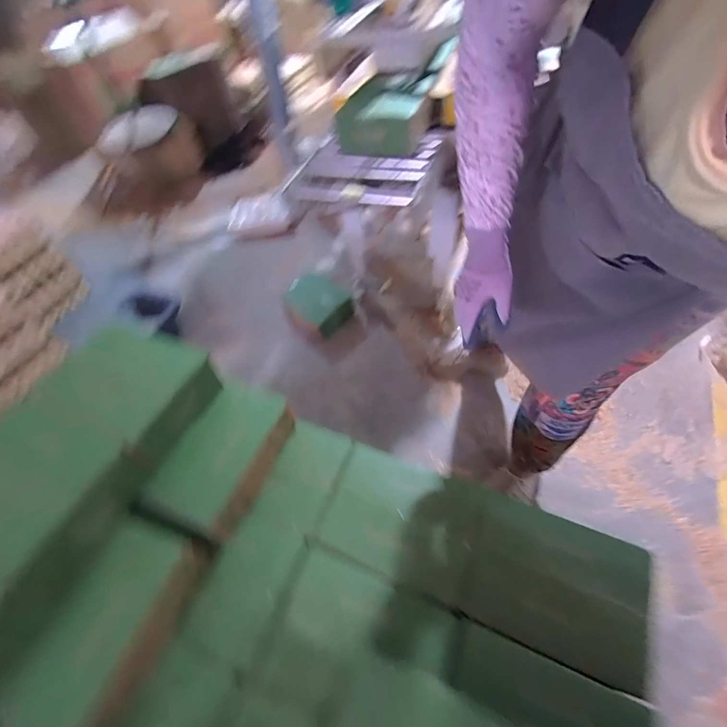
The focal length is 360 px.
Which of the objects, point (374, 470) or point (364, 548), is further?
point (374, 470)

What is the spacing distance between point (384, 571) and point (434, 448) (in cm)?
60.6

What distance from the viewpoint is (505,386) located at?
4.002ft

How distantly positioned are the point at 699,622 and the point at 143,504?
1217 millimetres

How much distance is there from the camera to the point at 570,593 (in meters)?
0.542

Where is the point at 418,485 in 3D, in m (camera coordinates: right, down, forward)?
(0.099, 0.218, 0.646)

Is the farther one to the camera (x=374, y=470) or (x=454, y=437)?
(x=454, y=437)

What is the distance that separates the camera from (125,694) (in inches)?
18.21

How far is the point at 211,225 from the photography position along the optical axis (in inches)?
83.07

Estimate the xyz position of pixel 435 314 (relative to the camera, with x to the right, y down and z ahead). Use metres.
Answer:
(0.280, -0.192, 1.411)

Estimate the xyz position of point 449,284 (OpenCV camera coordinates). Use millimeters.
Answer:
(318, -295, 1343)

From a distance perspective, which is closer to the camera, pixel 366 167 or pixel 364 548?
pixel 364 548

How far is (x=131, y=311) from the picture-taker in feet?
4.862

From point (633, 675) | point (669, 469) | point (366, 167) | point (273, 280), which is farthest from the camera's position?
point (273, 280)

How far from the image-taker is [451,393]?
121.3cm

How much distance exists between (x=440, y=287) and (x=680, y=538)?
39.47 inches

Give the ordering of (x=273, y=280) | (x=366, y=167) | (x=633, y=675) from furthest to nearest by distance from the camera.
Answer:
1. (x=273, y=280)
2. (x=366, y=167)
3. (x=633, y=675)

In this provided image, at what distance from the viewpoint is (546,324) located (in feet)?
1.961

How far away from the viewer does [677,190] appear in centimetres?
20.3

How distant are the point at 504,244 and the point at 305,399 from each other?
894 millimetres

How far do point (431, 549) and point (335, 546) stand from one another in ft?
0.513

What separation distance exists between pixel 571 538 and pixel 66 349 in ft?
5.016

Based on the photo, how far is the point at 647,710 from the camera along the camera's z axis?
0.462m
